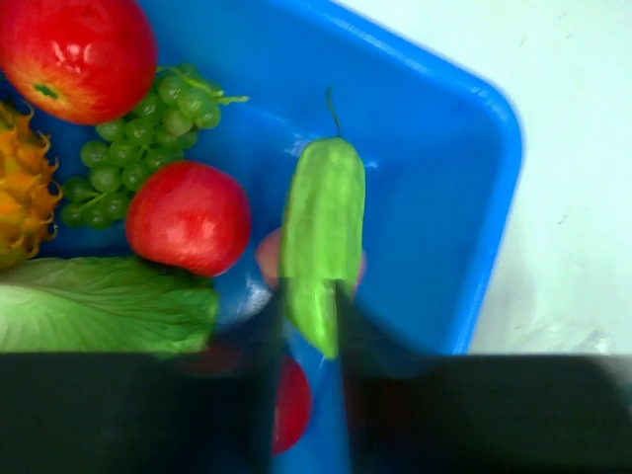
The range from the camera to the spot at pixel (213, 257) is 10 inches.
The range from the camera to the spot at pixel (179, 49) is 10 inches.
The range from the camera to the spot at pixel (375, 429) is 2 inches.
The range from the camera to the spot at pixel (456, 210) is 10 inches.
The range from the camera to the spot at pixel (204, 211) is 9 inches.
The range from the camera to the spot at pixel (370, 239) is 13 inches.
